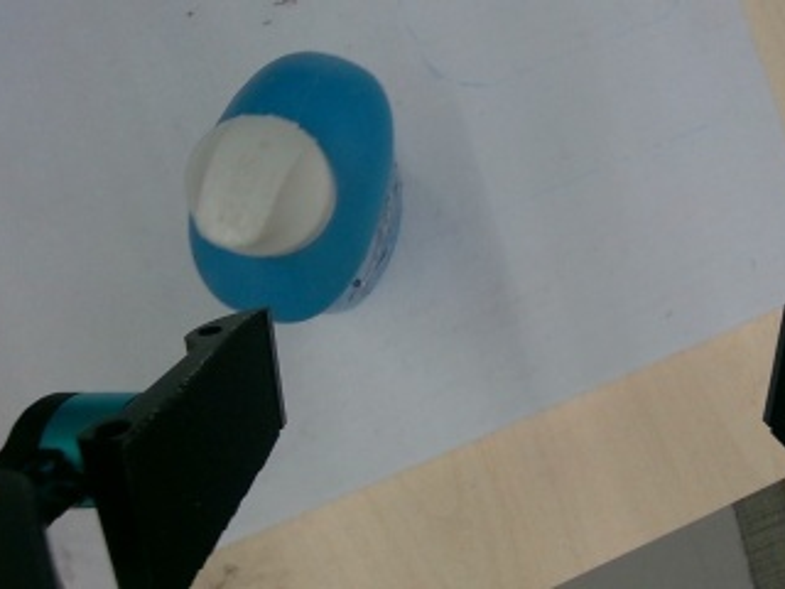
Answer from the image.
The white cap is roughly 31 millimetres across.
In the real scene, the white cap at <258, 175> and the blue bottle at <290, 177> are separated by 7 millimetres, point to point.
